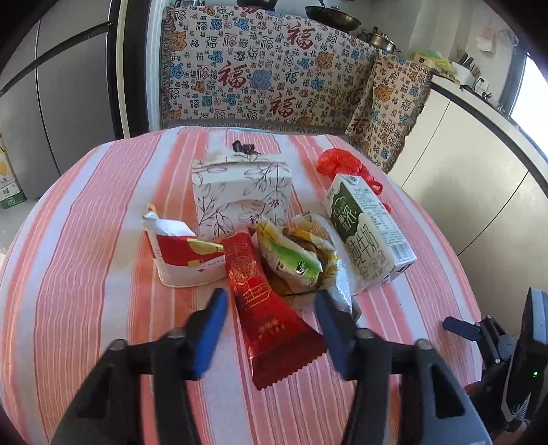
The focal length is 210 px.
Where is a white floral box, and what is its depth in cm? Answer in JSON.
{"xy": [240, 194], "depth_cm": 16.4}
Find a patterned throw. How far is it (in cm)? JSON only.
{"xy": [267, 75], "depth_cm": 68.8}
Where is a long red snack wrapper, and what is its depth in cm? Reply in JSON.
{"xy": [274, 339], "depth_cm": 10.2}
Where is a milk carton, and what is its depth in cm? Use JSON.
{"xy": [370, 232], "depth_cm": 17.9}
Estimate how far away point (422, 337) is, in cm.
16.3
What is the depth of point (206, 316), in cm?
9.0
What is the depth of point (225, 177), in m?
0.156
